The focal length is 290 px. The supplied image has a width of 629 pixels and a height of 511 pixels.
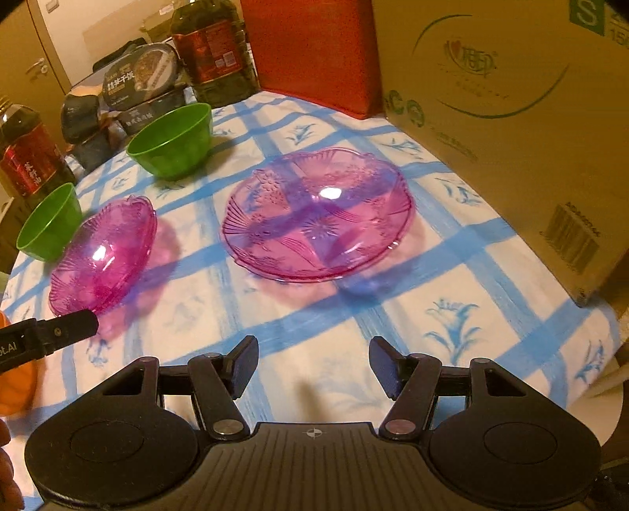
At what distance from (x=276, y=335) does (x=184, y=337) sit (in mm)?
89

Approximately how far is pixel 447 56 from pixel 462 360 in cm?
29.1

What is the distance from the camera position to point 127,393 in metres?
0.070

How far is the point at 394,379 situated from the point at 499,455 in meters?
0.053

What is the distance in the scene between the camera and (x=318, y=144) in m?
0.389

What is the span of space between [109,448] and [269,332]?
0.198 m

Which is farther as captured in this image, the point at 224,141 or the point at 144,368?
the point at 224,141

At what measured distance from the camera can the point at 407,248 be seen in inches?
10.36

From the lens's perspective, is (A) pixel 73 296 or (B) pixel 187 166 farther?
(B) pixel 187 166

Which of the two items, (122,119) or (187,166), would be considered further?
(122,119)

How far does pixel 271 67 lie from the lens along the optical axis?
50.2 cm

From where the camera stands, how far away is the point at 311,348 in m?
0.225

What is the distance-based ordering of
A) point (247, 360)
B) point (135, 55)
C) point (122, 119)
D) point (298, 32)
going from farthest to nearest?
point (122, 119)
point (135, 55)
point (298, 32)
point (247, 360)

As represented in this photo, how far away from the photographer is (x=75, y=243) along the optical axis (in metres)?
0.308

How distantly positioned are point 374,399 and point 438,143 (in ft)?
1.017

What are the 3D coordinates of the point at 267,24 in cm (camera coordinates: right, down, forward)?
(-8.8, -46.6, 40.5)

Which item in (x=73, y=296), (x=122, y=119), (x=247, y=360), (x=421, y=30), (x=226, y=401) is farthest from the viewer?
(x=122, y=119)

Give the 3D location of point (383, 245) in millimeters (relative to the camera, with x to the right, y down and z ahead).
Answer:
(55, -20, 227)

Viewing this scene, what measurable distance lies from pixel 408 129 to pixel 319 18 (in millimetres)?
227

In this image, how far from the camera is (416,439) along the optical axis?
54 millimetres

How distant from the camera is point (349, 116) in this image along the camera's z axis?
0.438m

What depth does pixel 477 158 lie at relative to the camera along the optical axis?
26.9 centimetres

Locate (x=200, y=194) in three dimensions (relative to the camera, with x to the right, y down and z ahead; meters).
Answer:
(-0.154, -0.104, 0.368)
